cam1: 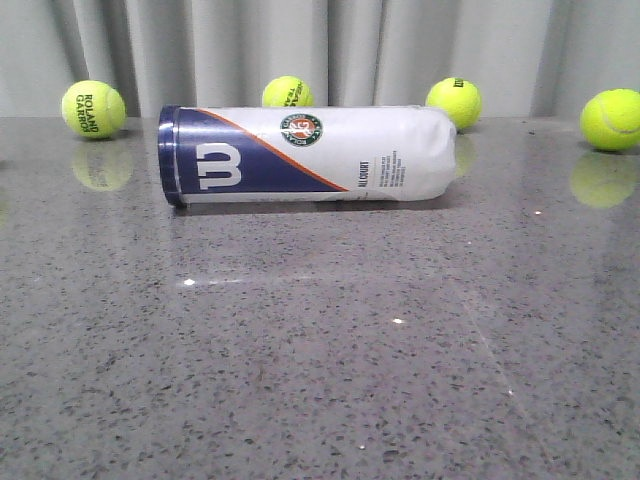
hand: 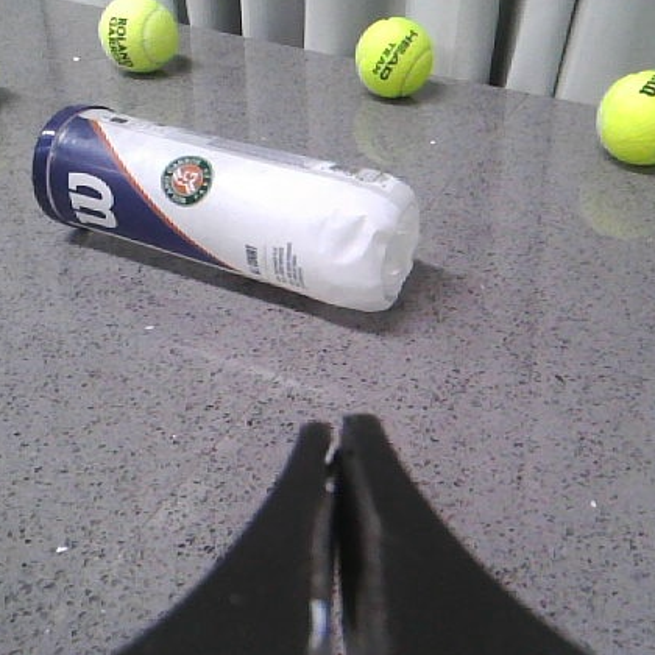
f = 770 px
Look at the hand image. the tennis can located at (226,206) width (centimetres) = 6.9
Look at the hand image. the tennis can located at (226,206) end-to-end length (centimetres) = 22.6
